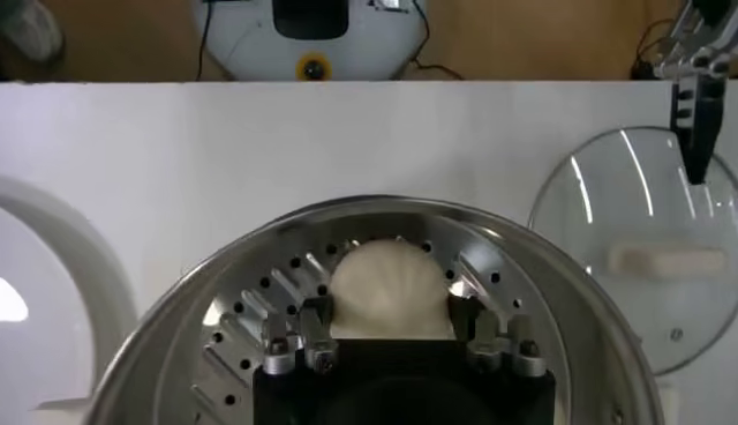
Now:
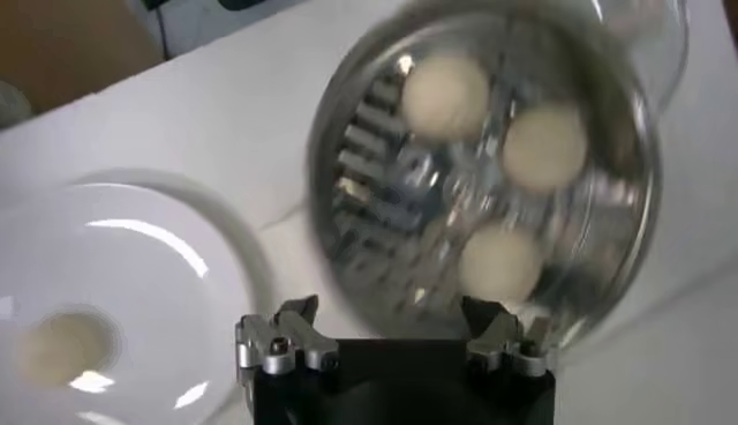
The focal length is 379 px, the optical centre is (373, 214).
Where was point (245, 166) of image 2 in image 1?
[163, 233]
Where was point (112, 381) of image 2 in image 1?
out of view
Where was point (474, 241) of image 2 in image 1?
out of view
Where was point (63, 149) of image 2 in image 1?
out of view
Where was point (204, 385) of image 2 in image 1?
out of view
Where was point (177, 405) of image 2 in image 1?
out of view
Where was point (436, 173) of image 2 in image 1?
hidden
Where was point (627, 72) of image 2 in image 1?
[652, 395]
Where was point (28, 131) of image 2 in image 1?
out of view
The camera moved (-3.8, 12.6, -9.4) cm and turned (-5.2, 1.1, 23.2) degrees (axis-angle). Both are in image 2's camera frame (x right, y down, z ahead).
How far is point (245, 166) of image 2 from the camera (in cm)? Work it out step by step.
In image 1: (163, 233)
Lens distortion: small
With the camera's turn undone = (163, 233) rotated by (5.2, -1.1, -23.2) degrees = (174, 282)
Parallax in y = 282 - 166 = 116 px
Pixels from centre = 282 - 214 = 68 px
Depth = (focal length × move down - pixels from centre × move ahead) / parallax = (379 × 12.6 - 68 × (-9.4)) / 116 = (4775.4 - (-639.2)) / 116 = 5414.6 / 116 = 46.7 cm
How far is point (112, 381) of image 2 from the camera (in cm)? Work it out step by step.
In image 1: out of view, so can't triangulate
Depth ≈ 45.2 cm
